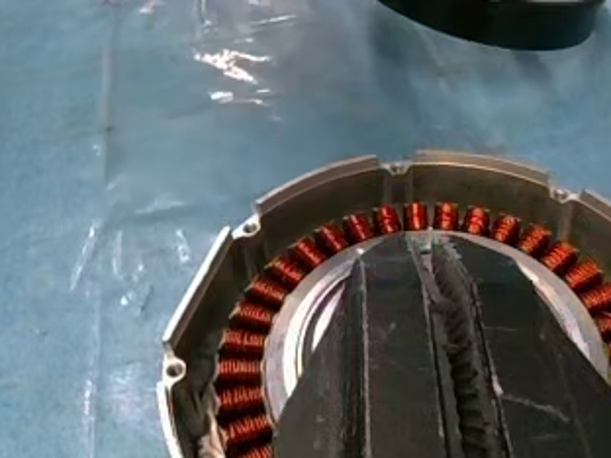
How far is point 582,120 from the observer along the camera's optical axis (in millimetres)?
214

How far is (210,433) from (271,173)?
0.291 feet

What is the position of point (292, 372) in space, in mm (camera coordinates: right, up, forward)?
(-2, -25, 137)

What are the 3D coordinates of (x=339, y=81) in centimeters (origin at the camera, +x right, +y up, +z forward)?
(1.1, 4.5, 23.5)

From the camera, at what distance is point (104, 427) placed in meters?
0.163

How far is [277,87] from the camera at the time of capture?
23.6cm

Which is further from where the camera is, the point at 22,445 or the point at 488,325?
the point at 22,445

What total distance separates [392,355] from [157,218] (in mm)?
139

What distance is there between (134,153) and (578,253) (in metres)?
0.127

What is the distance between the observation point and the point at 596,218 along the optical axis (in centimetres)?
14.9

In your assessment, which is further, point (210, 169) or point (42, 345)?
point (210, 169)

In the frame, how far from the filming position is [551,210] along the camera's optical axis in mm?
155

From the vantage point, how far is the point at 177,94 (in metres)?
0.238

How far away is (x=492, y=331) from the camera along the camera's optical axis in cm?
7.3

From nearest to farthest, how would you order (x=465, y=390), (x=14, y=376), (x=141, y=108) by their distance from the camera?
(x=465, y=390) < (x=14, y=376) < (x=141, y=108)

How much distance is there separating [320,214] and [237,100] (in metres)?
0.083

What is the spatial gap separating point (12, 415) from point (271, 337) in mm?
63

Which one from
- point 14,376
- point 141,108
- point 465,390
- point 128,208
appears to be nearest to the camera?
point 465,390

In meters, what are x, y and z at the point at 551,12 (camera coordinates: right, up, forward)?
(0.069, 0.061, 0.212)

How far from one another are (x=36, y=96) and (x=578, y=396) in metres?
0.216

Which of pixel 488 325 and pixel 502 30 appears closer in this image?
pixel 488 325

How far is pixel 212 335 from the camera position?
0.488 ft

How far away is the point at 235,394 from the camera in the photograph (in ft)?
0.448
